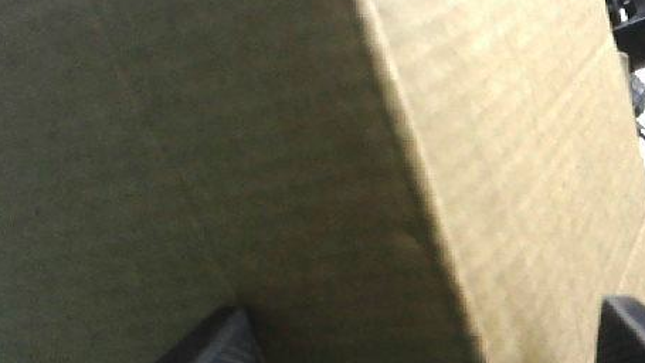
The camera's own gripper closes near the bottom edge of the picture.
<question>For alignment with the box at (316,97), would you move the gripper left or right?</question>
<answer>left</answer>
